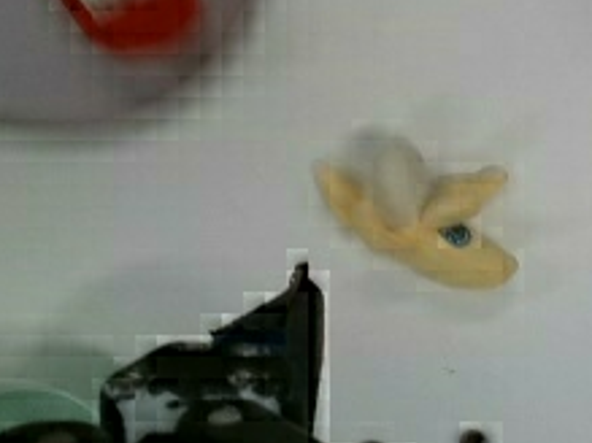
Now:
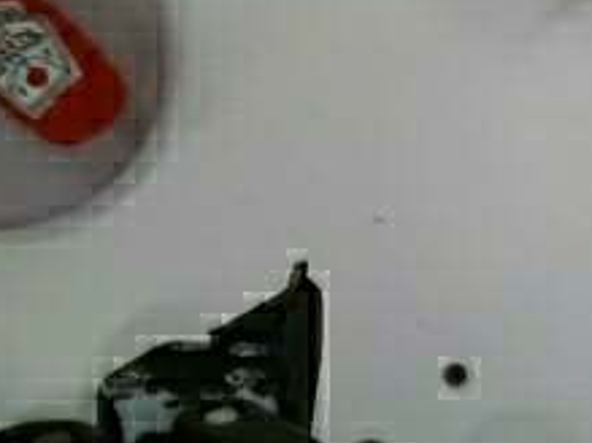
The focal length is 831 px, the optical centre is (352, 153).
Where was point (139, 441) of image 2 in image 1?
on the gripper
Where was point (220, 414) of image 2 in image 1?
on the gripper
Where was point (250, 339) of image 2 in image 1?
on the gripper
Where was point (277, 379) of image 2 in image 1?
on the gripper
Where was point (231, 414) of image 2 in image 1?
on the gripper
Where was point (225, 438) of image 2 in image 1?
on the gripper
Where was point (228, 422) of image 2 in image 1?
on the gripper
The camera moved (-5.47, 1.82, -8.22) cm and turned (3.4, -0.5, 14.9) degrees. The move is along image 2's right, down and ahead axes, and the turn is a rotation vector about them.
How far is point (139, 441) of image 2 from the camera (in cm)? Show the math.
Match in image 1: it moves with the camera, so can't triangulate
Depth by eye ≈ 10.5 cm
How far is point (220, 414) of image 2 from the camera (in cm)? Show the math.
Match in image 1: it moves with the camera, so can't triangulate
Depth by eye ≈ 10.1 cm
